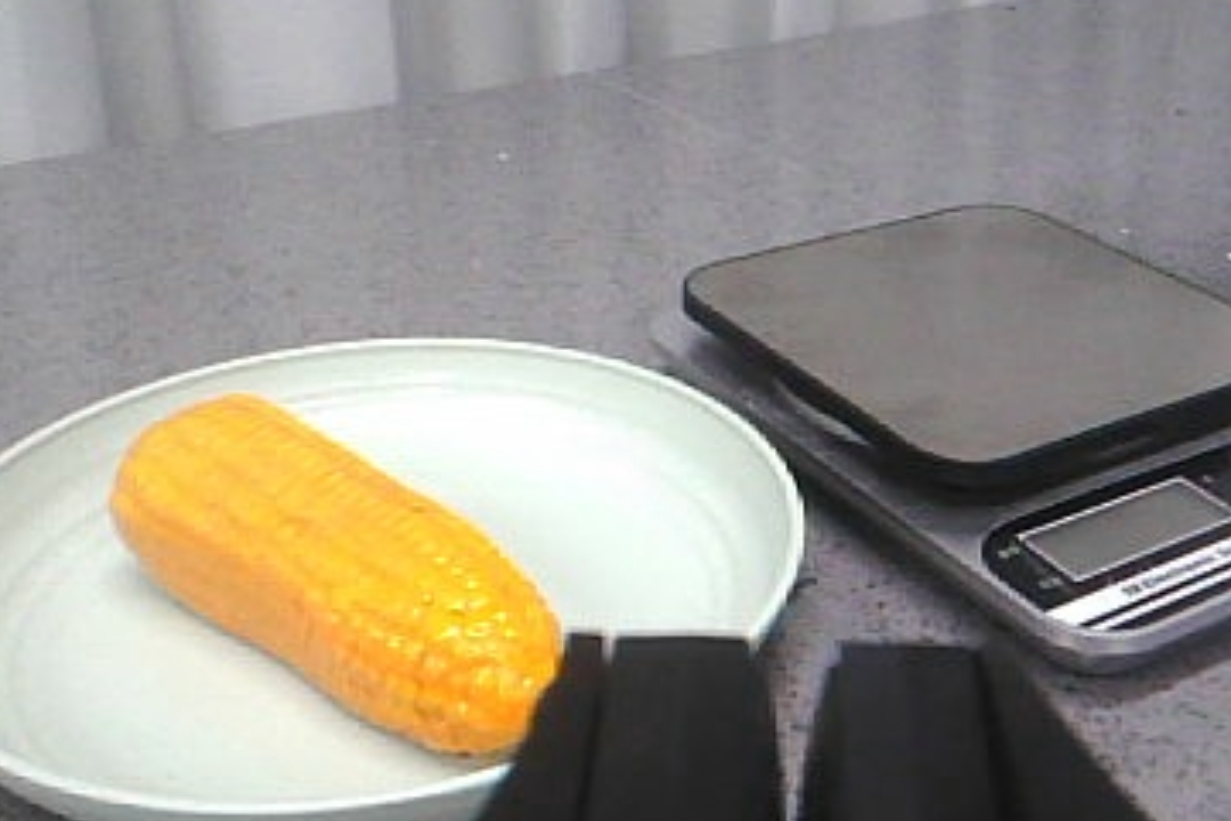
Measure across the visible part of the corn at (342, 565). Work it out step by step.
True size ≈ 4.3 cm
Endpoints: (282, 659), (395, 483)
Size in the image = √((395 − 282)² + (659 − 483)²) = 209 px
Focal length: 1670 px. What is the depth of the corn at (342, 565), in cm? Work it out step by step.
Distance = focal length × true size / size in the image = 1670 × 4.3 / 209 = 34.4 cm
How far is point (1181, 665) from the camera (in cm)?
38.0
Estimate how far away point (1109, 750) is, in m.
0.351
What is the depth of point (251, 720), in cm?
35.4
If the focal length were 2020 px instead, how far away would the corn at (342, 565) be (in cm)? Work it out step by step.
Distance = focal length × true size / size in the image = 2020 × 4.3 / 209 = 41.6 cm
